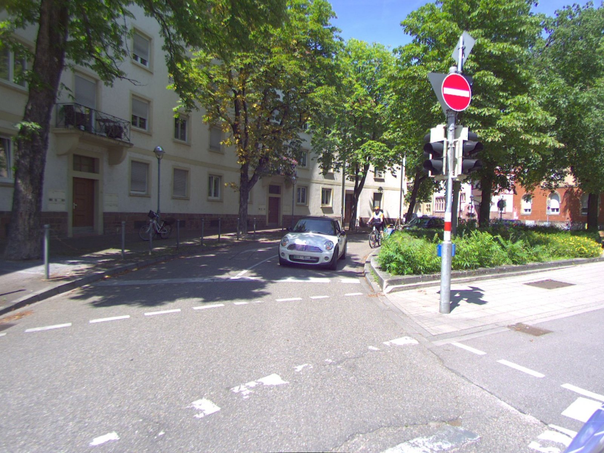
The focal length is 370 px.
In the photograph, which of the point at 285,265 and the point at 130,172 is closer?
the point at 285,265

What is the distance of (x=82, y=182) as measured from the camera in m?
15.7

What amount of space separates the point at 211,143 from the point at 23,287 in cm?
1824

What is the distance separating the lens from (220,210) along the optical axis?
80.3ft

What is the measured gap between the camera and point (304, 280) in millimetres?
8376

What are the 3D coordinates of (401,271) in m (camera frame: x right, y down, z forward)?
(2.23, 0.97, 8.38)

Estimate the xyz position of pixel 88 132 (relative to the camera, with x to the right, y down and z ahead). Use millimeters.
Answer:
(-8104, -3436, 14373)

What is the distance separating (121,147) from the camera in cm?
1646

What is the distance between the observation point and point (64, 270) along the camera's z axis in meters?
8.29

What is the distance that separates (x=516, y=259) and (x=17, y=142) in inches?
517

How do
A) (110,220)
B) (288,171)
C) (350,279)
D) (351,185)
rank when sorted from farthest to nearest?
(351,185) → (288,171) → (110,220) → (350,279)

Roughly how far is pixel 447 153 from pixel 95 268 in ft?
25.8

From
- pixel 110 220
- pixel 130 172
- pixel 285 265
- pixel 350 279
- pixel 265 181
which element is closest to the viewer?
pixel 350 279

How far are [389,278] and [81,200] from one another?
1364 cm

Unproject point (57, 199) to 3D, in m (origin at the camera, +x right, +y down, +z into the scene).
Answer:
(-9.18, -0.99, 14.29)

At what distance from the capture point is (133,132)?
1803 cm

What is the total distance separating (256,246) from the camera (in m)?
15.8

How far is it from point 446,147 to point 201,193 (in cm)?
1904

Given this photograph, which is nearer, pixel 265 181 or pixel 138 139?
pixel 138 139

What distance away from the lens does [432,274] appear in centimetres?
850

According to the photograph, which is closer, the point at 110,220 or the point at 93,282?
the point at 93,282

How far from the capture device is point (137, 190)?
61.4 feet

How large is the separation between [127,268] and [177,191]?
12.6m
